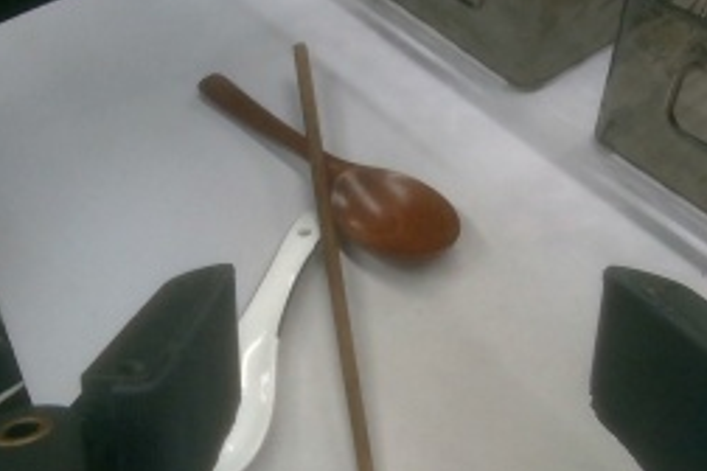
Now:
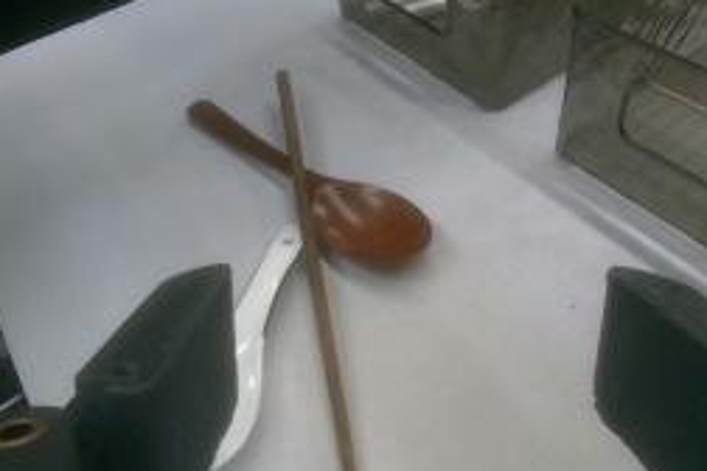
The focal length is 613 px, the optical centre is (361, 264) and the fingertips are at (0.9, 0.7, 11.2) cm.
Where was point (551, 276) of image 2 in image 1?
[587, 275]
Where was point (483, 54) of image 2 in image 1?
[519, 29]
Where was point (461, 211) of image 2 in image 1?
[491, 202]
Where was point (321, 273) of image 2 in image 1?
[340, 267]
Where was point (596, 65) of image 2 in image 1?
[644, 43]
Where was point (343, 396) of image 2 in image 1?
[362, 403]
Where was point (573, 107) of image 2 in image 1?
[617, 90]
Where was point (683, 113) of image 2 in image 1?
out of view
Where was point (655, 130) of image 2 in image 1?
[704, 116]
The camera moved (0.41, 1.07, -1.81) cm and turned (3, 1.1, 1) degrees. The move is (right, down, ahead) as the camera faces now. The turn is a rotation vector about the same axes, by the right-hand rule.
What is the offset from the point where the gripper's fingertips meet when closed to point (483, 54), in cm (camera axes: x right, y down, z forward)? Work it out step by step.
Same point in image 1: (519, 29)
Lens distortion: small
With the camera's turn undone = (519, 29) rotated by (-3, -1.1, -1) degrees = (500, 64)
Parallax in x = 500 − 483 = 17 px
Pixels from centre = 500 − 361 = 139 px
Depth = (focal length × move right − pixels from centre × move ahead) ÷ parallax = (613 × 0.41 − 139 × (-1.81)) ÷ 17 = (251.33 − (-251.59)) ÷ 17 = 502.92 ÷ 17 = 29.6 cm
Right of the camera = (x − centre x) × depth ÷ focal length = (483 − 361) × 29.6 ÷ 613 = 5.9 cm
Down from the camera = (y − centre y) × depth ÷ focal length = (54 − 264) × 29.6 ÷ 613 = -10.1 cm
From the fingertips = (right, down, depth) − fingertips = (5.9, -10.1, 29.6) − (0.9, 0.7, 11.2) = (5.0, -10.8, 18.4) cm
Between the fingers? no
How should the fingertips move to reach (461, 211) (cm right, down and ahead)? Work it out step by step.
Same point in image 1: (491, 202)
Lens distortion: small
With the camera's turn undone = (491, 202) rotated by (-3, -1.1, -1) degrees = (477, 232)
Parallax in y = 232 − 211 = 21 px
Pixels from centre = 232 − 264 = -32 px
Depth = (focal length × move down − pixels from centre × move ahead) ÷ parallax = (613 × 1.07 − (-32) × (-1.81)) ÷ 21 = (655.91 − 57.92) ÷ 21 = 597.99 ÷ 21 = 28.5 cm
Right of the camera = (x − centre x) × depth ÷ focal length = (461 − 361) × 28.5 ÷ 613 = 4.6 cm
Down from the camera = (y − centre y) × depth ÷ focal length = (211 − 264) × 28.5 ÷ 613 = -2.5 cm
From the fingertips = (right, down, depth) − fingertips = (4.6, -2.5, 28.5) − (0.9, 0.7, 11.2) = (3.7, -3.2, 17.3) cm
Between the fingers? no
